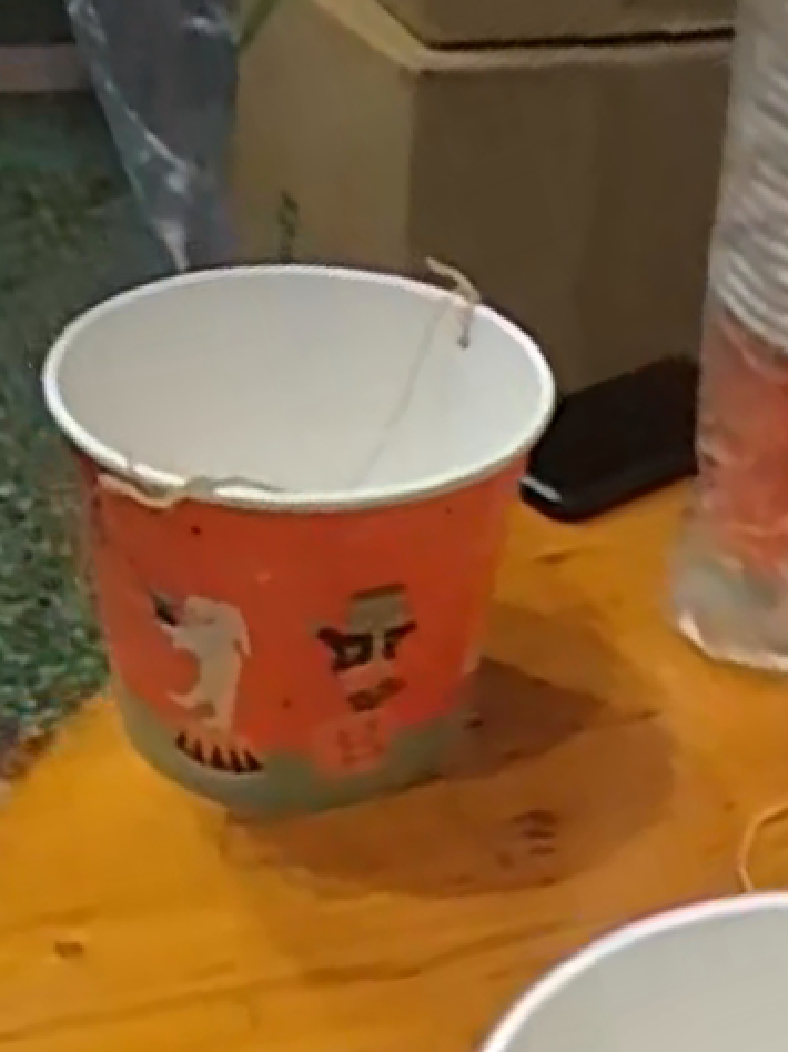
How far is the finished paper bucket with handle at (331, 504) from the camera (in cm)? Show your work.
Edge pixels: (297, 262), (297, 810)
Actual size ≈ 19.1 cm
Size in the image = 810 - 262 = 548 px
Focal length ≈ 1700 px
Depth = focal length * actual size / size in the image = 1700 * 19.1 / 548 = 59.3 cm
